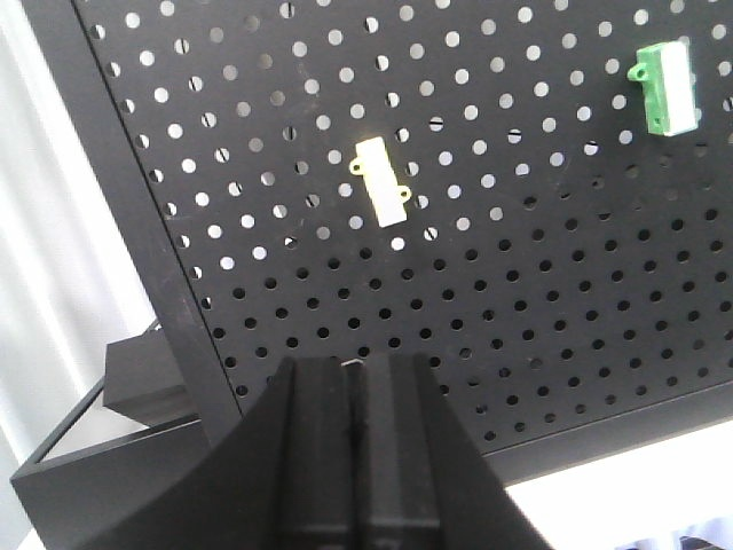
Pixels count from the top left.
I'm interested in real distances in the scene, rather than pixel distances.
[request] Distance, the point at x=211, y=238 to the point at x=576, y=155? Round it.
[reply] 17 centimetres.
[request] Distance, the point at x=684, y=80 to the point at x=556, y=39? Round it.
[reply] 5 centimetres.
[request] Distance, the point at x=633, y=111 to the point at x=566, y=95? Round it.
[reply] 3 centimetres.
[request] Checking: how far is the point at x=684, y=80 from my camera right now? Round it.
[reply] 23 centimetres.
